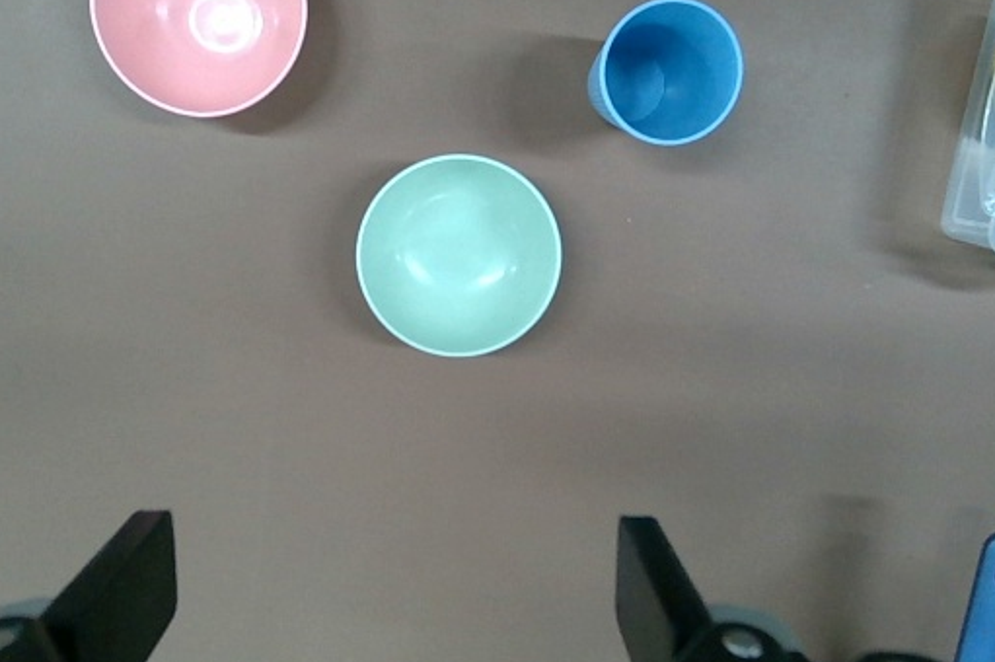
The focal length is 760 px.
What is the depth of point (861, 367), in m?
0.571
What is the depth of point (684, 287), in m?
0.559
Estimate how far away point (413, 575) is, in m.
0.590
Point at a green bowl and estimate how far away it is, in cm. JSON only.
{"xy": [458, 240], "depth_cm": 54.5}
